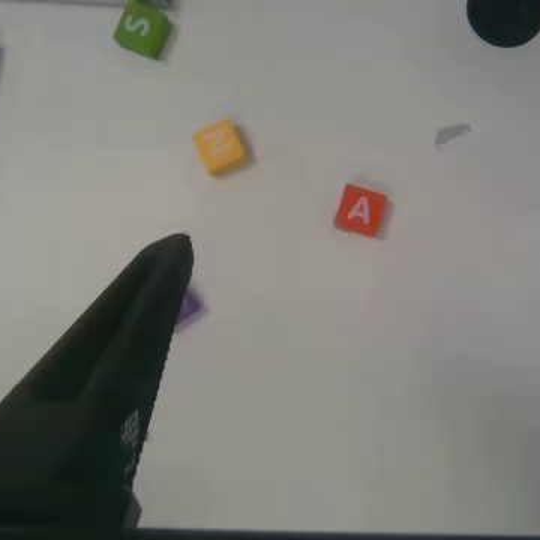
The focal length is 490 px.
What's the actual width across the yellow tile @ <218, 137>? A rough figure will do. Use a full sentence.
To grasp the yellow tile @ <218, 137>, the gripper must open about 1 inch.
